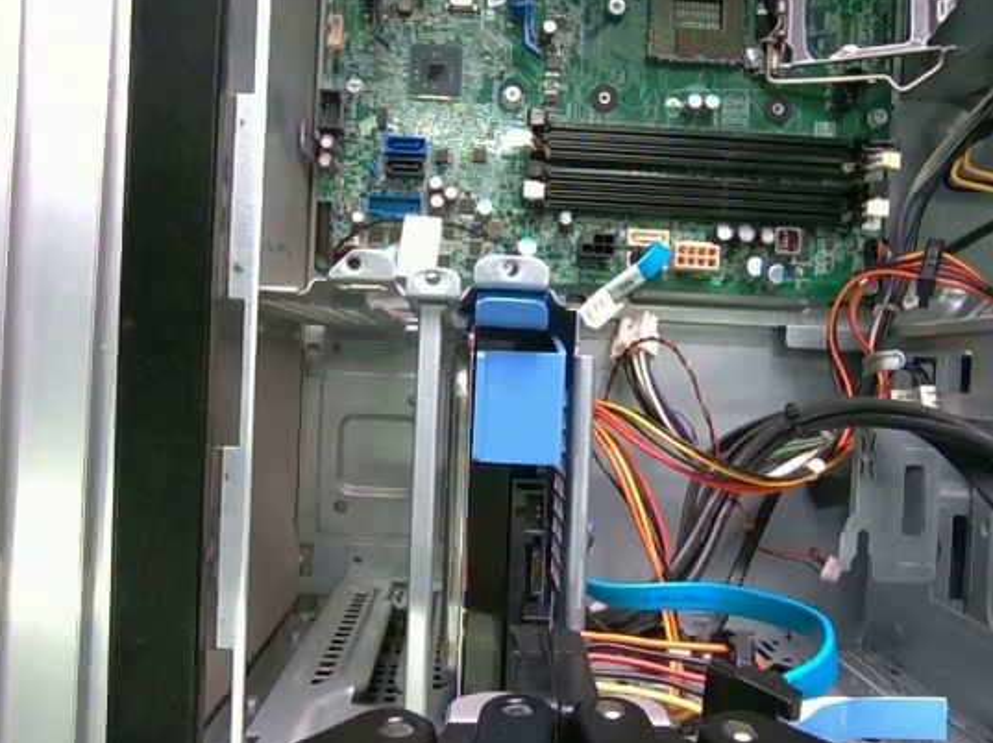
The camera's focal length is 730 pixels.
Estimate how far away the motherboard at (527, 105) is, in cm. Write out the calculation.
Real span: about 24.5 cm
Edge pixels: (318, 101), (889, 113)
Span in pixels = sqrt((889 - 318)^2 + (113 - 101)^2) = 571 px
Distance = focal length * real span / span in pixels = 730 * 24.5 / 571 = 31.3 cm
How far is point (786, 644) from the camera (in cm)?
31.5
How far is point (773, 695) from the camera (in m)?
0.127
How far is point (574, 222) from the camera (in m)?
0.312
